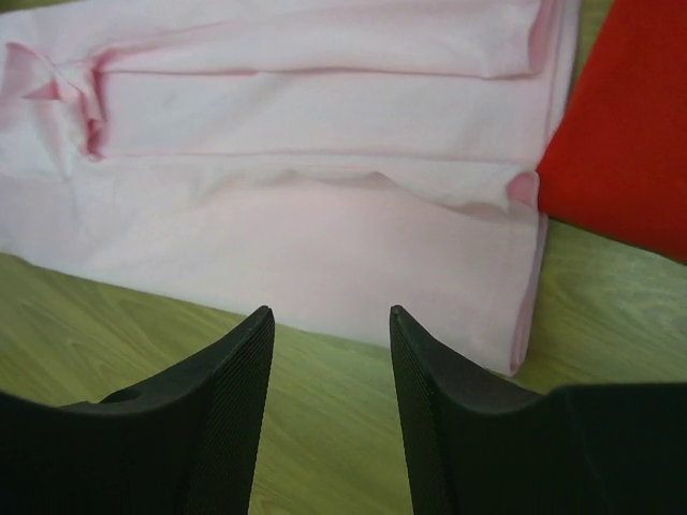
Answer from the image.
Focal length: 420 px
### From the camera's viewpoint, is the spot at pixel x=177, y=397 closer in than the spot at pixel x=356, y=215?
Yes

### Please compare the spot at pixel x=98, y=236 and the spot at pixel x=290, y=48 and say which is nearer to the camera.
The spot at pixel x=290, y=48

### depth of the spot at pixel x=375, y=174
25.6 cm

### camera distance: the spot at pixel x=100, y=138 less than the spot at pixel x=402, y=104?
No

### Quick check: how far is the spot at pixel x=356, y=215 from the spot at pixel x=290, y=48?
12.6 cm

### Give me the direct distance from the spot at pixel x=100, y=138 to the spot at pixel x=402, y=104.
28.7 cm

### For the log: distance between the spot at pixel x=98, y=236 and the spot at pixel x=177, y=397?
35.8 cm

